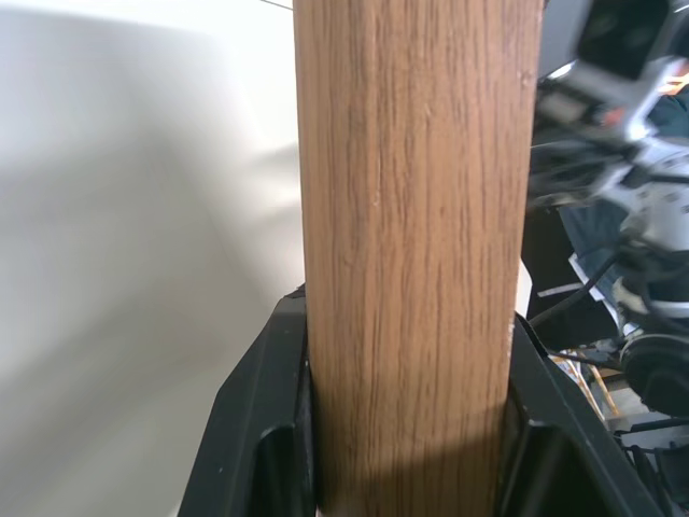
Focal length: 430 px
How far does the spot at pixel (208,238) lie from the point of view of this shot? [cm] Roughly 21.7 cm.
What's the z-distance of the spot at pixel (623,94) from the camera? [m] Close to 0.198 m.
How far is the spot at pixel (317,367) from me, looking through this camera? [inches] Approximately 2.5 in.
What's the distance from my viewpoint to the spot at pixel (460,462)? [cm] That's 6.2 cm.
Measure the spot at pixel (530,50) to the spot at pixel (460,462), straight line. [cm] It comes to 5.8 cm.
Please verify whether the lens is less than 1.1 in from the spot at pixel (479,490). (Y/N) N
